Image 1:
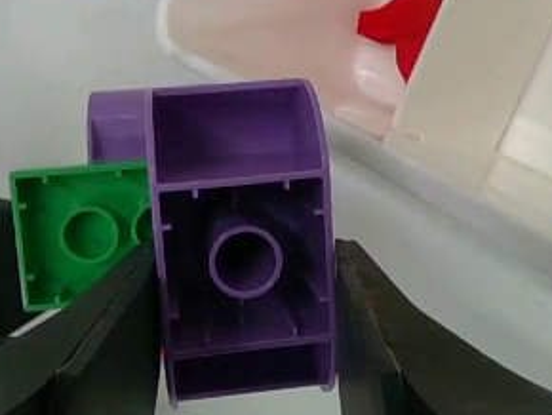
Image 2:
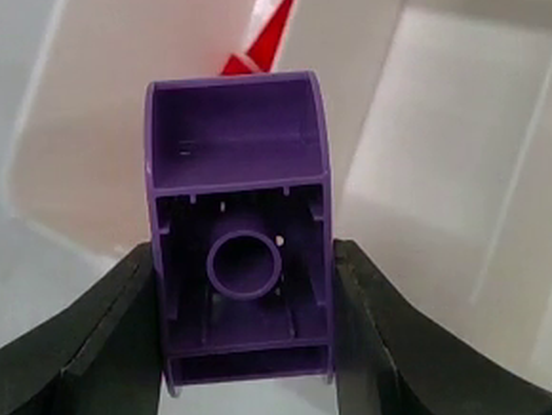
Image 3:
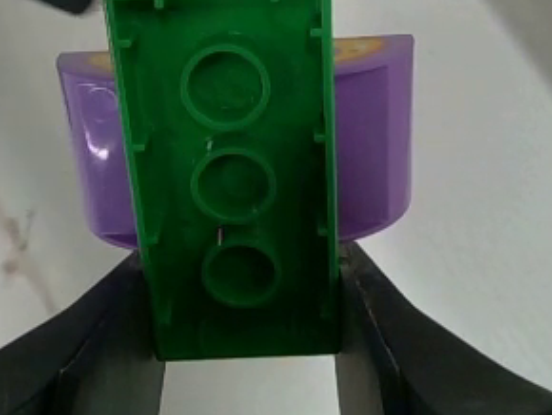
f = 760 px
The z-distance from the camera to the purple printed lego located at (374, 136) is 12.8 cm.
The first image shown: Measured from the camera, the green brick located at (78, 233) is 16.7 cm away.
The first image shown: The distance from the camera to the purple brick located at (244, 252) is 14.6 cm.
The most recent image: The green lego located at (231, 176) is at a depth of 11.9 cm.
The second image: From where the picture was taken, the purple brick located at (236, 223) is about 13.6 cm away.
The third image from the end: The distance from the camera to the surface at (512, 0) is 22.0 cm.
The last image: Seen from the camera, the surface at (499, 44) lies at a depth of 24.7 cm.
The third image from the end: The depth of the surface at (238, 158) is 14.5 cm.
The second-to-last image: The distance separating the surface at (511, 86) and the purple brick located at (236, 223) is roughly 15.7 cm.
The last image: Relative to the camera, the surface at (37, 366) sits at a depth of 8.8 cm.
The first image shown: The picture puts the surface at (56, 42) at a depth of 47.6 cm.
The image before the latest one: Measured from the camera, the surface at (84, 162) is 29.7 cm away.
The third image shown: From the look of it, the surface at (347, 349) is 11.5 cm from the camera.
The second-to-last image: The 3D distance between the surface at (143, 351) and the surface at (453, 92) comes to 18.7 cm.
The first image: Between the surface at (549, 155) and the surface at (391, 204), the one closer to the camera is the surface at (549, 155).
